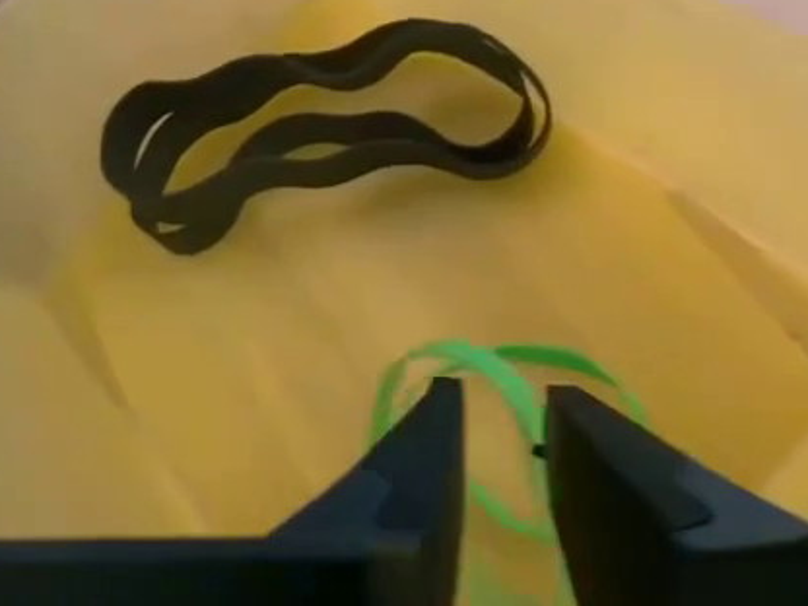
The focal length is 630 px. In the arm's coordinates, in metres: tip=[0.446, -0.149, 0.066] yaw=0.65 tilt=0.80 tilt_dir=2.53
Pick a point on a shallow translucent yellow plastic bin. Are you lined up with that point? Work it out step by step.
Shallow translucent yellow plastic bin: at (774, 232)
Going straight down, the gripper lands at: (564, 453)
Error right in the picture ≈ 0.061 m
Error up in the picture ≈ 0.055 m
Picture right, in the arm's axes = (cos(yaw), sin(yaw)) = (cos(0.65), sin(0.65)) = (0.796, 0.605)
Picture up, in the arm's axes = (-sin(yaw), cos(yaw)) = (-0.605, 0.796)
Move = error right × picture right + error up × picture up = 0.061 × (0.796, 0.605) + 0.055 × (-0.605, 0.796) = (0.015, 0.081) m
New position = tip + move = (0.446, -0.149) + (0.015, 0.081) = (0.461, -0.068) m
Distance to move = √(0.015² + 0.081²) = 0.082 m
Lined up (within 0.02 m)? 0.082 ≥ 0.02, so no
